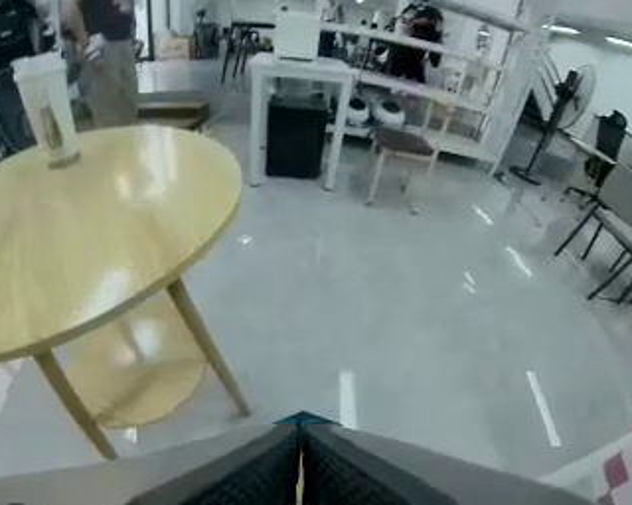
Prompt: How much farther from the camera is the spot at column 309, row 322 than the spot at column 328, row 371?
Response: Depth difference is 0.16 m.

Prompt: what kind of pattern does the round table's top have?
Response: it has a light wood grain pattern with some shiny reflections.

Prompt: Assess if the spot at column 407, row 131 is at a larger distance from the camera than the point at column 297, row 139. (Y/N)
Response: Y

Prompt: I'd like the distance from the camera to the spot at column 390, row 257.
Response: Maybe 1.57 m.

Prompt: Which sits in front relative to the camera, the spot at column 546, row 235 or the spot at column 409, row 332?
Response: Going with the spot at column 409, row 332.

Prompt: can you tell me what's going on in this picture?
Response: it's a wide view of an indoor room with a round table holding a cup, some chairs, a standing fan and white shelves on a shiny floor, with the gripper at the bottom.

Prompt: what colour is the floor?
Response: light grey

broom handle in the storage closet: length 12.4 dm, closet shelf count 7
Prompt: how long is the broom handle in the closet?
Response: the broom handle is 12.4 dm long.

